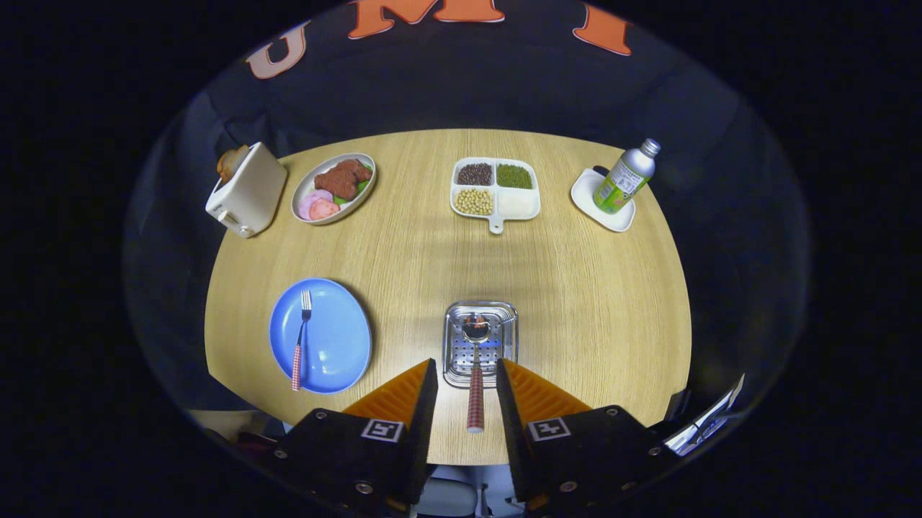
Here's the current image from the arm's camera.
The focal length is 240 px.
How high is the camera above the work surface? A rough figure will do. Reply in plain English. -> The camera is at 0.33 meters.
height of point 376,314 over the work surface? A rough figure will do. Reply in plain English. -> It's 0.00 meters up.
